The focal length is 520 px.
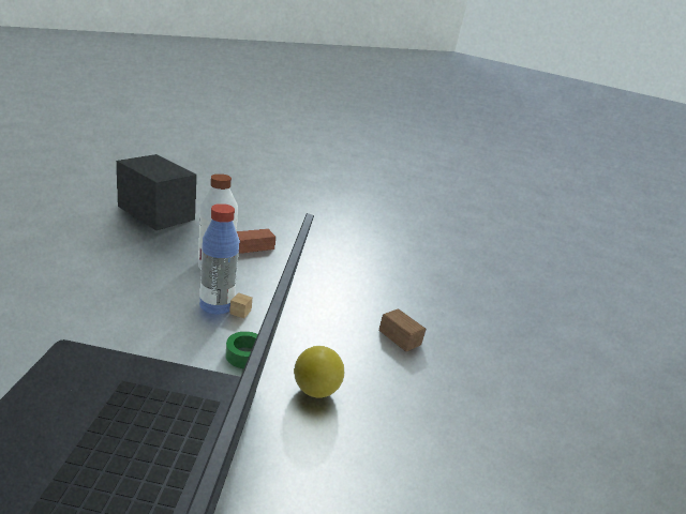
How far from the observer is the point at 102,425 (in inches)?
19.38

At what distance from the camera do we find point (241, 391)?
0.270 meters

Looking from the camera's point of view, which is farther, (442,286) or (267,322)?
(442,286)

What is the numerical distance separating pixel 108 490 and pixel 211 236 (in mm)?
324

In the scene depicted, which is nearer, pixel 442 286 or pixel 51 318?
pixel 51 318

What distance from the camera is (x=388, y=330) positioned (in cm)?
72.5

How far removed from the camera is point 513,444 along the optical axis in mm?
593

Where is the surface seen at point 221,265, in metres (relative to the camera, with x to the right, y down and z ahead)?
(-0.161, 0.011, 0.672)

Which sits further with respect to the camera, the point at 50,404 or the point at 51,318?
the point at 51,318

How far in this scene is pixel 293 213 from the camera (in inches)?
41.67

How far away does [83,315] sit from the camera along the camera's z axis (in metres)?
0.654

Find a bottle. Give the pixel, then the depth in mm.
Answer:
(219, 261), 670 mm

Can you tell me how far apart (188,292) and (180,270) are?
0.065 metres

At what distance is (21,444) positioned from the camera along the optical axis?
0.457m

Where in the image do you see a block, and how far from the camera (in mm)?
[402,330], 705 mm

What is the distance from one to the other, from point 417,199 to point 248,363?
1.011m

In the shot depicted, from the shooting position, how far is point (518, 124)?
90.74 inches

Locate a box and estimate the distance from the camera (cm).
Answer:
[155,191], 85.7 cm

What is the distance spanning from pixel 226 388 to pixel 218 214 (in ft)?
0.715

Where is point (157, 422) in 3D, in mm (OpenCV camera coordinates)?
(-188, 167, 508)
